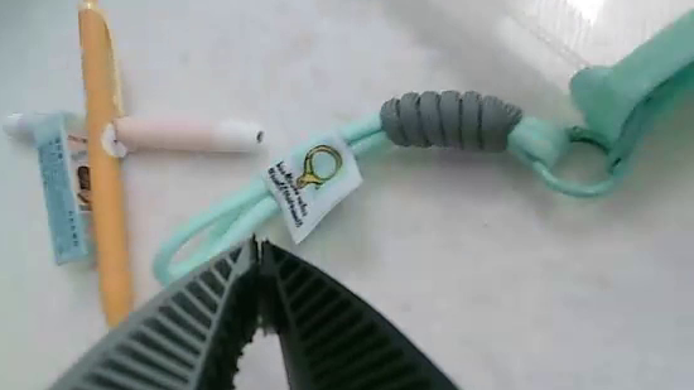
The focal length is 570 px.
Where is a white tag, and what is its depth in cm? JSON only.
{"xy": [313, 182], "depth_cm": 15.1}
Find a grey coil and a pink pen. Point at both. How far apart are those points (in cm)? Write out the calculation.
Grey coil: pixel (448, 119), depth: about 14.2 cm
Pink pen: pixel (187, 134), depth: about 19.4 cm
Difference in the image plane: about 7.4 cm
Depth difference = 19.4 - 14.2 = 5.2 cm
Straight-line distance = sqrt(difference in the image plane^2 + depth difference^2) = sqrt(7.4^2 + 5.2^2) = 9.0 cm
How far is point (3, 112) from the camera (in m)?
0.267
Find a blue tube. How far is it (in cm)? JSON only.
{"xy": [57, 188], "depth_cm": 19.8}
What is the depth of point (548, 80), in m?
0.158
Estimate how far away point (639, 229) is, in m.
0.137
